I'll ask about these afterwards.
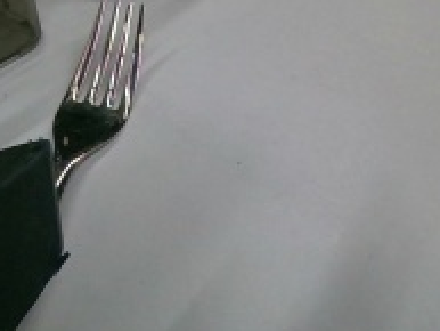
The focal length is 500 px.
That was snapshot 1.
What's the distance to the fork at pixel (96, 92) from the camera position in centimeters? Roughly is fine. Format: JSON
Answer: {"answer_cm": 19}
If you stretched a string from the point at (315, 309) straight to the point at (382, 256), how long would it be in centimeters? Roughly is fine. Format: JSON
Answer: {"answer_cm": 3}
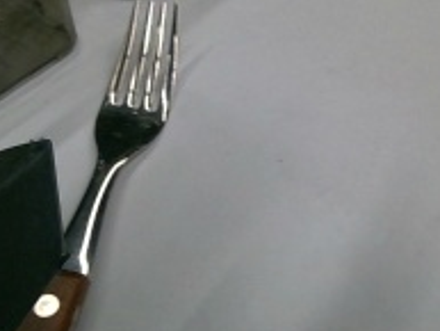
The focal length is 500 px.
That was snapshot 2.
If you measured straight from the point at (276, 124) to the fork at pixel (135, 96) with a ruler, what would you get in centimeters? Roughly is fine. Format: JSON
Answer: {"answer_cm": 5}
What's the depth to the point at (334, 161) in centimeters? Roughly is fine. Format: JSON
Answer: {"answer_cm": 17}
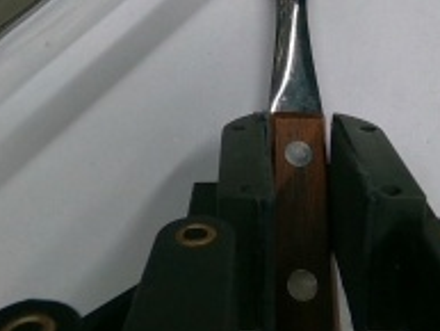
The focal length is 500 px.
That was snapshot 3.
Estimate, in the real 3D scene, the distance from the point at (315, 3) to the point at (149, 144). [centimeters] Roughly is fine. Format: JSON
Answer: {"answer_cm": 6}
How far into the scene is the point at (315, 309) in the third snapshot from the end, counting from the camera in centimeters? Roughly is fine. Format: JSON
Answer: {"answer_cm": 14}
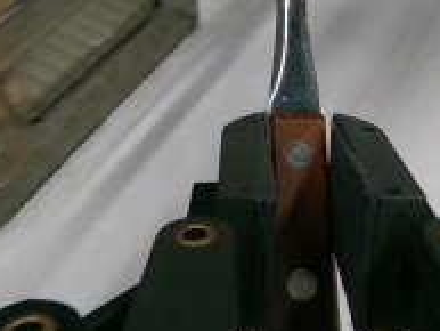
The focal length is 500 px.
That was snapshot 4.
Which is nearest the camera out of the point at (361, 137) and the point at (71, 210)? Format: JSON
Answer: {"answer": "point at (361, 137)"}
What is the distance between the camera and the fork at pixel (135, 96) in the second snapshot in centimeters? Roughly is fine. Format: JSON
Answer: {"answer_cm": 18}
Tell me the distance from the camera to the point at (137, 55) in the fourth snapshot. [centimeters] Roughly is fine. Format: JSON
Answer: {"answer_cm": 23}
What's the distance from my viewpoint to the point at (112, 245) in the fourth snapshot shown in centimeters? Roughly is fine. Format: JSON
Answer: {"answer_cm": 20}
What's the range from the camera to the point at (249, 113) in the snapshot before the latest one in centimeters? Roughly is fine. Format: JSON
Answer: {"answer_cm": 11}
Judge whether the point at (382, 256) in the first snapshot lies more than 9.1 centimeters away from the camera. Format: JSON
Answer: {"answer": true}
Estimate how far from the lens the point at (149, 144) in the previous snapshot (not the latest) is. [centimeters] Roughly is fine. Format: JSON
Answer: {"answer_cm": 12}
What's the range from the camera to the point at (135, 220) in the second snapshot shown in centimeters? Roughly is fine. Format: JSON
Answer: {"answer_cm": 16}
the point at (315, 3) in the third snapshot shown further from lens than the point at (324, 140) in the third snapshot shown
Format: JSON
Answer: {"answer": true}
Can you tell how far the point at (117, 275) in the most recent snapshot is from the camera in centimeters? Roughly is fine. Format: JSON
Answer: {"answer_cm": 19}
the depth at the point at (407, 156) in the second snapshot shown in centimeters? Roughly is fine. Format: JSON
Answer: {"answer_cm": 17}
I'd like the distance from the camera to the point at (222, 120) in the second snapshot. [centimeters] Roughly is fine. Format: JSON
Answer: {"answer_cm": 18}
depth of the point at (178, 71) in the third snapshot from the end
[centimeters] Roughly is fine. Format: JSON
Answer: {"answer_cm": 19}
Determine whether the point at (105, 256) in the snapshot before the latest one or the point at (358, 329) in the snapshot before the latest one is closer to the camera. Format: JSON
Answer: {"answer": "point at (358, 329) in the snapshot before the latest one"}
